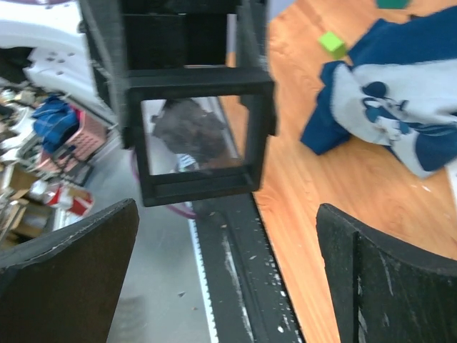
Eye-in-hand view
What forward advance puts the fingertips level with the garment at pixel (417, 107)? 19.9 centimetres
does the gripper need to shift left to line up with the garment
Write 1 for yes and 0 for no. 0
